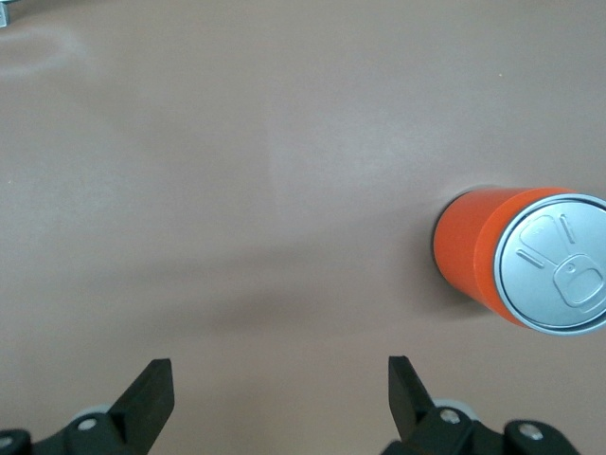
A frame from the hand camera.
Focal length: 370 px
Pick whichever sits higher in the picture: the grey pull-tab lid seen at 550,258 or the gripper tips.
the grey pull-tab lid seen at 550,258
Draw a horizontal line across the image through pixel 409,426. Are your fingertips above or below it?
above
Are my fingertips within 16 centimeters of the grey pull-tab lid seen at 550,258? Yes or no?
no
